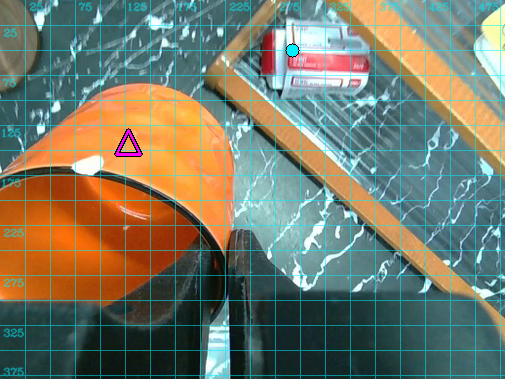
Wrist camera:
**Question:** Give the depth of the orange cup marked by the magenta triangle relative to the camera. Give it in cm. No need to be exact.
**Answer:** 12 centimeters

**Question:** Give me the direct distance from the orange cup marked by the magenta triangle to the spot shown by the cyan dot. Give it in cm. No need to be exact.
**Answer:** 22 centimeters

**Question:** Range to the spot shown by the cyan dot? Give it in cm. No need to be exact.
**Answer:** 31 centimeters

